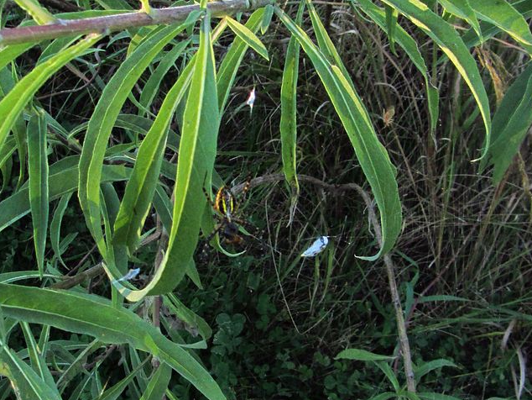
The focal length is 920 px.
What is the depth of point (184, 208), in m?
0.438
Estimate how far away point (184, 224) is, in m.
0.440
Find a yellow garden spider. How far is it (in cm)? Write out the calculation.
Position in the image: (229, 218)
Opposite edges: (226, 244), (230, 189)
Apparent size = sqrt((230 - 226)^2 + (244 - 189)^2) = 55 px
Physical size: about 4.2 cm
Depth = focal length * physical size / apparent size = 920 * 4.2 / 55 = 70.3 cm
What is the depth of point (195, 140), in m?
0.442
